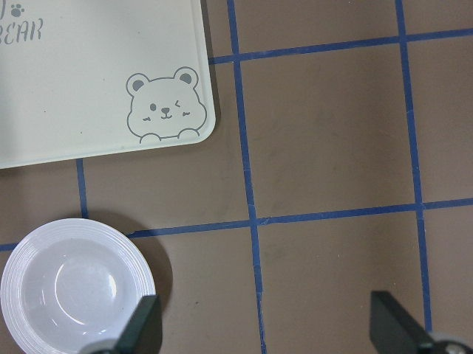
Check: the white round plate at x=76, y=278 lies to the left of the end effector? yes
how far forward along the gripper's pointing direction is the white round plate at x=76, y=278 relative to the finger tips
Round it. approximately 33 centimetres
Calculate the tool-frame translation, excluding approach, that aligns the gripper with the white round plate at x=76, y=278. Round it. 25 centimetres to the left / 13 centimetres down
